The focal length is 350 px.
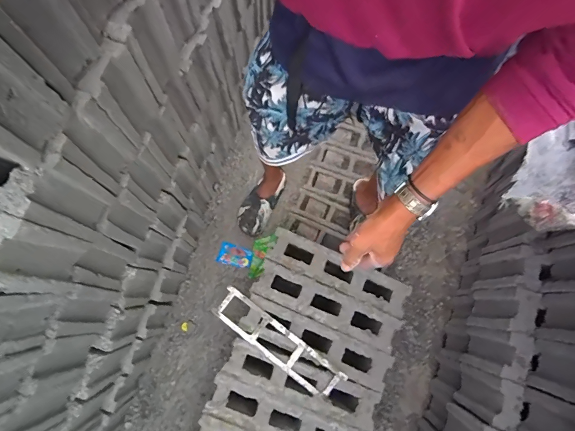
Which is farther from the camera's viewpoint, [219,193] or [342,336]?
[219,193]

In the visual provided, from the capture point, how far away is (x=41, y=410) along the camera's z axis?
2.112 feet

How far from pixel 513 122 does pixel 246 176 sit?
1.028 metres

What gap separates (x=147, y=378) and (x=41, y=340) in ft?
2.285

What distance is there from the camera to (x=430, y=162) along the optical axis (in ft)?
1.428

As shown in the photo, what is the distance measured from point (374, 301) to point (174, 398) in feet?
2.428

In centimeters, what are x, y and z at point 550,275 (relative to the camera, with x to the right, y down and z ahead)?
(56.6, 12.9, 76.8)

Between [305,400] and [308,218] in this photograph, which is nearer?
[305,400]

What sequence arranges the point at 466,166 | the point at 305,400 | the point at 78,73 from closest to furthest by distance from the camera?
the point at 466,166 < the point at 78,73 < the point at 305,400

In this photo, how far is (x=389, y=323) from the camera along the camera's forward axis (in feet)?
3.134

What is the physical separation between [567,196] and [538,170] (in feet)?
0.286

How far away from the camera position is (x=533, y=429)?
675 millimetres

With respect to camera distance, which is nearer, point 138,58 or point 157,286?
point 138,58

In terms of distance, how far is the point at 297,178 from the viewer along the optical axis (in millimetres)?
1294

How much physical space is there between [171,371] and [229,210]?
23.26 inches

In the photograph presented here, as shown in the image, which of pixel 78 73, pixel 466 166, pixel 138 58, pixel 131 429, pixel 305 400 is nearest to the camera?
pixel 466 166

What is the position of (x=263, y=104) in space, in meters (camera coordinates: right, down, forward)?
(-0.048, -0.216, 0.674)

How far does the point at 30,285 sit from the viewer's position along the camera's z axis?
1.624 feet

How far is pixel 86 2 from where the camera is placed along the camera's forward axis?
45.7cm

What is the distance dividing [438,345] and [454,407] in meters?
0.310

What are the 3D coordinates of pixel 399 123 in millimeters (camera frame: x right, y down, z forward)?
(195, -160, 611)

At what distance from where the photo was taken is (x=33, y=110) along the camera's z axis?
16.33 inches

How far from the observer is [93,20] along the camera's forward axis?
478mm
